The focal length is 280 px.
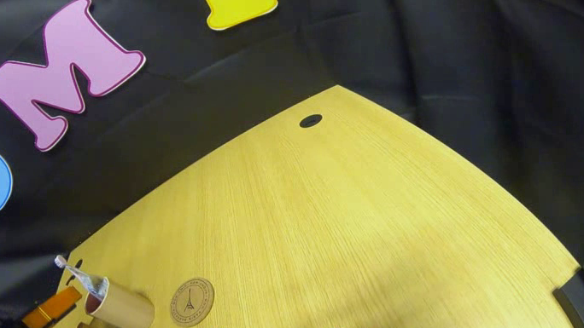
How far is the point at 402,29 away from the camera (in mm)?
546

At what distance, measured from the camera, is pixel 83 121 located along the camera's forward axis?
0.512m

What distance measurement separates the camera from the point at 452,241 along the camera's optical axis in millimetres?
243

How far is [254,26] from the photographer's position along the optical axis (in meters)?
0.551

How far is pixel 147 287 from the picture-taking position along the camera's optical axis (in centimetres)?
39.6

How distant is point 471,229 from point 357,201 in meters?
0.155

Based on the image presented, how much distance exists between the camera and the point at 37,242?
0.584 metres

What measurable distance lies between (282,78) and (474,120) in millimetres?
500

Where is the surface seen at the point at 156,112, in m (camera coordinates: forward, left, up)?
(0.588, 0.313, 0.155)

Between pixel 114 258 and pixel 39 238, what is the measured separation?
40.5 cm

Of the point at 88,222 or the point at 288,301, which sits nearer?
the point at 288,301

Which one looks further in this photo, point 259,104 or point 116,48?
point 259,104

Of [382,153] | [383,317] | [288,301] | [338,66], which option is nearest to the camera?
[383,317]

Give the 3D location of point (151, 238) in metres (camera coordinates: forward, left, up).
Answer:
(0.519, 0.307, -0.176)

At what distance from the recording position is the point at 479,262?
20.9cm

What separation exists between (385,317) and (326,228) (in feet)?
0.496

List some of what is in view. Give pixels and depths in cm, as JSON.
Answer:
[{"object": "wooden desktop", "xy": [368, 244], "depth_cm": 29.1}, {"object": "round brown coaster", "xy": [191, 302], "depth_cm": 32.7}]

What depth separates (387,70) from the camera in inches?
24.71
